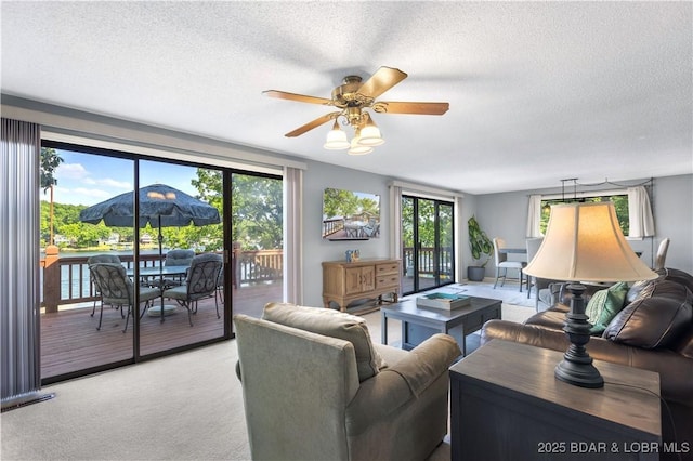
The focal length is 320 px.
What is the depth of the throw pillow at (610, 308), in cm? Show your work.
Edge pixels: (628, 284), (590, 330)
Physical size: about 41.1 cm
Size in pixels = sqrt((628 - 590)^2 + (330 - 284)^2) = 60 px
Depth = focal length * physical size / size in pixels = 320 * 41.1 / 60 = 219.2 cm
